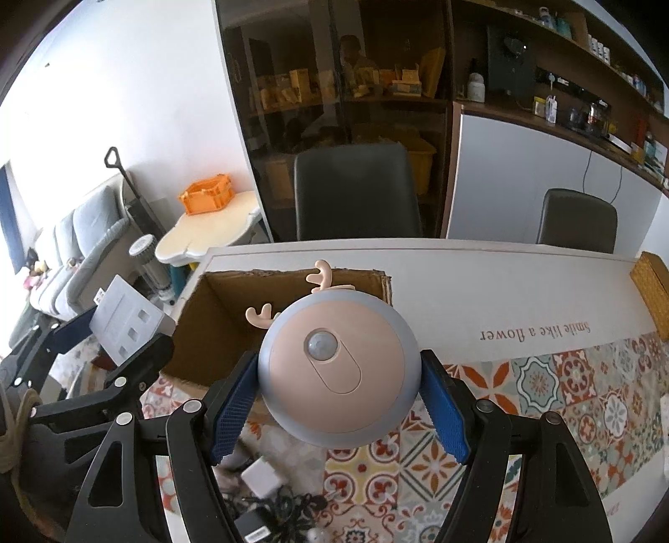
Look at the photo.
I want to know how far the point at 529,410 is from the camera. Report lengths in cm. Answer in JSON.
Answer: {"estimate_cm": 26.2}
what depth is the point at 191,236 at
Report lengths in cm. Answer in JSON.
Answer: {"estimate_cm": 113.9}
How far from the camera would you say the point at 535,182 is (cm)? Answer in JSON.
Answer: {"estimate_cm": 74.2}
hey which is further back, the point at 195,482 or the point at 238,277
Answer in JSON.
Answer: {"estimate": "point at 238,277"}
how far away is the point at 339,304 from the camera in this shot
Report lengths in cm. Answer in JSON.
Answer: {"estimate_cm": 10.1}
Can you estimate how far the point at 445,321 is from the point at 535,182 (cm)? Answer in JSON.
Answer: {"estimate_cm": 85.1}
